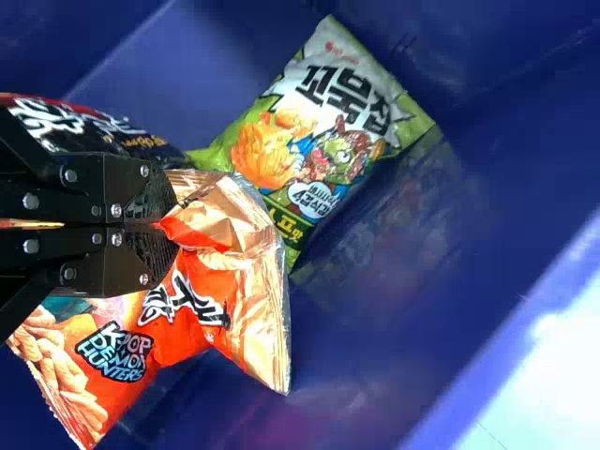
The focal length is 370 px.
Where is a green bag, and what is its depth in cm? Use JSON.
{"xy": [327, 141], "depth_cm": 35.6}
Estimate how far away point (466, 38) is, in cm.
30.6
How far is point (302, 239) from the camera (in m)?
0.36
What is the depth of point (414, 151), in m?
0.35
